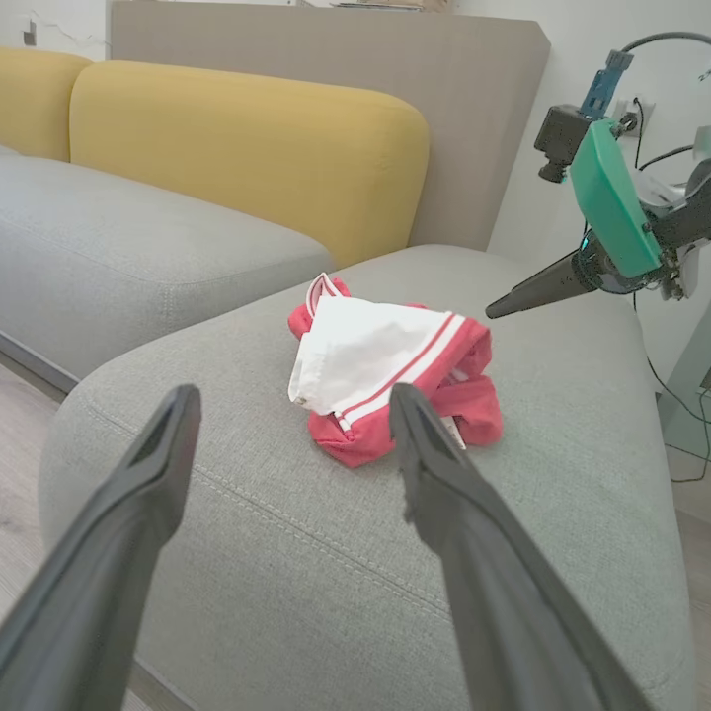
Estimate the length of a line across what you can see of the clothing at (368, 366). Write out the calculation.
True size ~ 17.3 cm
Edges: (290, 377), (490, 350)
Size in the image = sqrt((490 - 290)**2 + (377 - 350)**2) = 202 px
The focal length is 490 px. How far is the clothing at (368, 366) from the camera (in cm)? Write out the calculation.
Distance = focal length * true size / size in the image = 490 * 17.3 / 202 = 42.0 cm
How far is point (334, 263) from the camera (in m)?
1.158
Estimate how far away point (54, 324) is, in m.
0.856
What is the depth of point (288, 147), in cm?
118.4
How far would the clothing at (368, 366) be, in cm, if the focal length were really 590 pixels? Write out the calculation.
Distance = focal length * true size / size in the image = 590 * 17.3 / 202 = 50.5 cm
